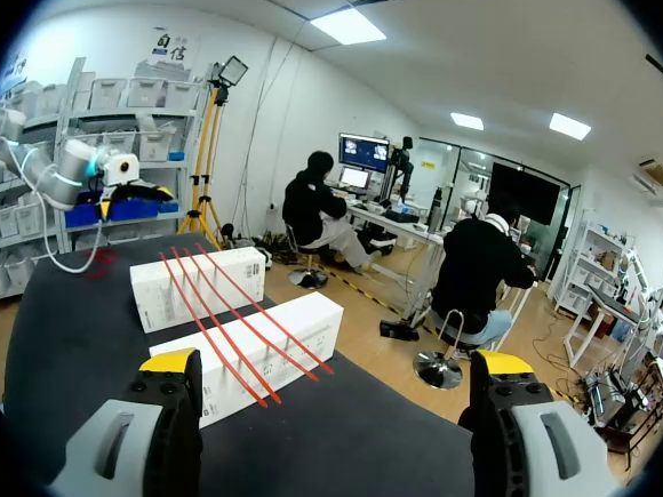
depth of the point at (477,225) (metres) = 1.1
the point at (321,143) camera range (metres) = 3.3
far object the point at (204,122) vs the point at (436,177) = point at (436,177)
